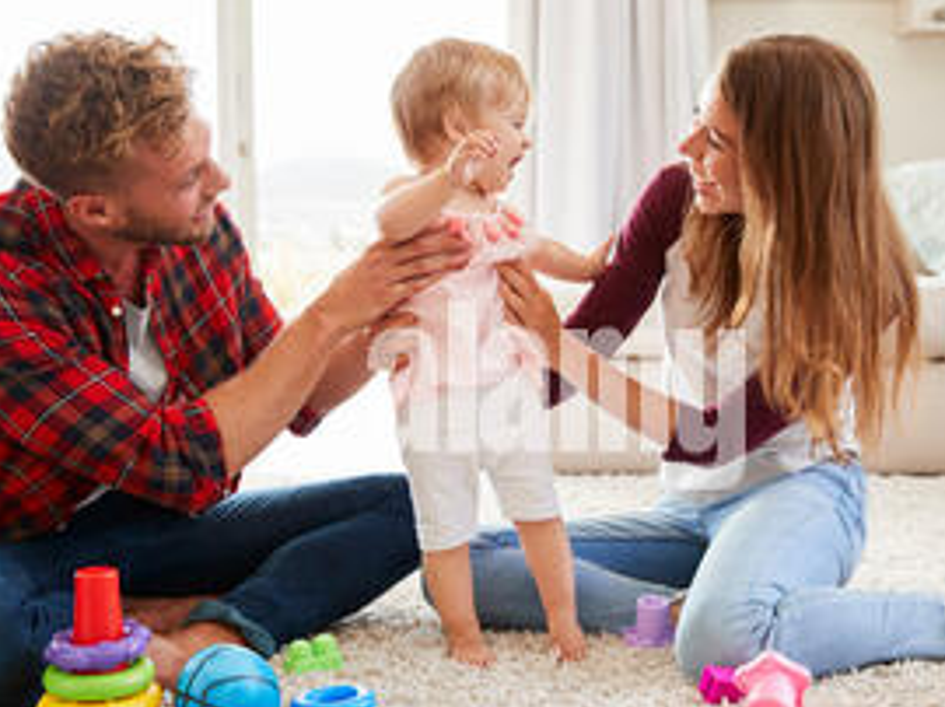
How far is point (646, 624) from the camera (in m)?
1.766
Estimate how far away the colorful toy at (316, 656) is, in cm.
167.7
